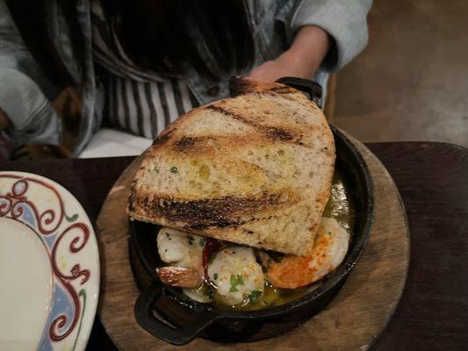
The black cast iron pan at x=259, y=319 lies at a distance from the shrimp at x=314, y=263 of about 2.1 inches.
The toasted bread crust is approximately 5.9 inches in width.
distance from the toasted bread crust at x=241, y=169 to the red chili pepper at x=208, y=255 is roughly 2.6 inches
